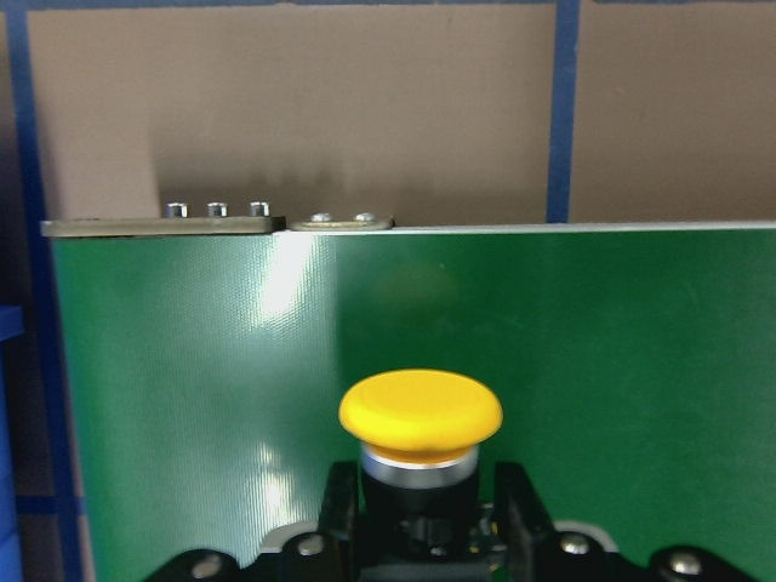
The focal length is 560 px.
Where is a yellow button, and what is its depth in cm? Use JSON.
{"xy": [418, 415], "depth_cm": 13.3}
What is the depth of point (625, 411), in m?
0.197
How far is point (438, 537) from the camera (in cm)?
12.9
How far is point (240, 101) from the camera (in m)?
0.249
